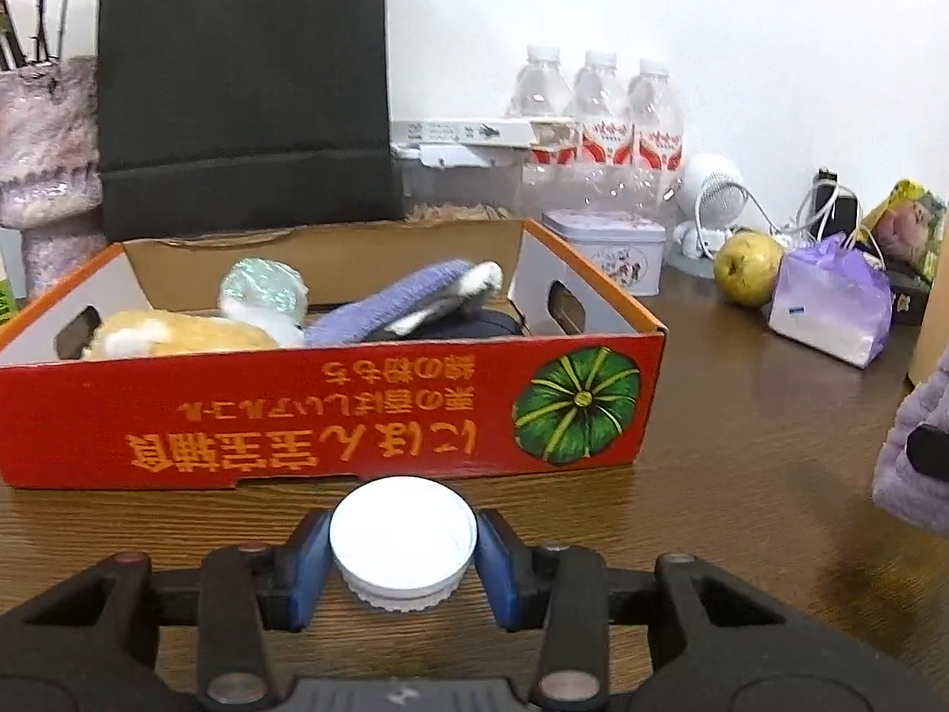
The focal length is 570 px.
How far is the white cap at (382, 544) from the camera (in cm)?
13.3
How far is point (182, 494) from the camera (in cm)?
24.7
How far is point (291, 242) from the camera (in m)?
0.420
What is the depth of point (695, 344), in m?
0.389
